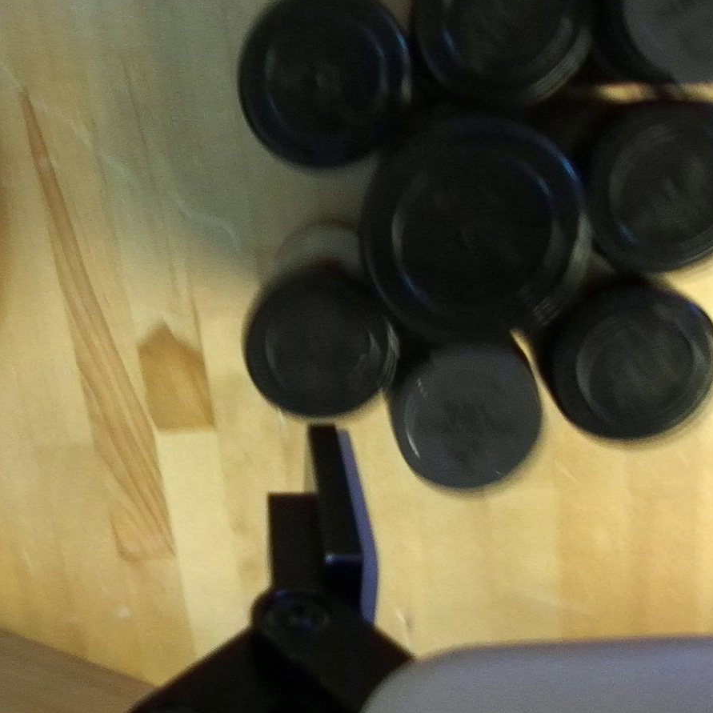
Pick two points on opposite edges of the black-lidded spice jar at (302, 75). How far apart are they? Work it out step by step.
Physical size: about 4.4 cm
Endpoints: (238, 75), (412, 75)
Apparent size = 412 - 238 = 174 px
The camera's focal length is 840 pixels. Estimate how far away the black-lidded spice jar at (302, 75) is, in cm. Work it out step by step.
Distance = focal length * physical size / apparent size = 840 * 4.4 / 174 = 21.2 cm
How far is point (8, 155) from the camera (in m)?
0.342
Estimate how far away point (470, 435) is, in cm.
23.5
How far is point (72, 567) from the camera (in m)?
0.403
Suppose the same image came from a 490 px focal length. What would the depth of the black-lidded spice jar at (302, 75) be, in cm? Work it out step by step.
Distance = focal length * physical size / apparent size = 490 * 4.4 / 174 = 12.4 cm
